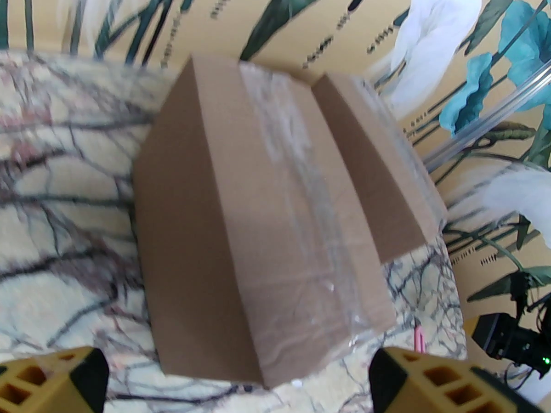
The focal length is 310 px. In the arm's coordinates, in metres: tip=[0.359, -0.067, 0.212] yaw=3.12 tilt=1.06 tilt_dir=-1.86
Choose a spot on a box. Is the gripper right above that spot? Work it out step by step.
Box: at (261, 268)
Going straight down, the gripper lands at: (129, 366)
Offset right in the image ≈ 0.038 m
Offset up in the image ≈ 0.050 m
Image right, in the arm's axes = (cos(yaw), sin(yaw)) = (cos(3.12), sin(3.12)) = (-1.000, 0.022)
Image up, in the arm's axes = (-sin(yaw), cos(yaw)) = (-0.022, -1.000)
Move = offset right · image right + offset up · image up = 0.038 · (-1.000, 0.022) + 0.050 · (-0.022, -1.000) = (-0.039, -0.049) m
Goal = tip + move = (0.359, -0.067) + (-0.039, -0.049) = (0.320, -0.116) m
Length of the move = √((-0.039)² + (-0.049)²) = 0.063 m
Lined up (within 0.02 m)? 0.063 ≥ 0.02, so no
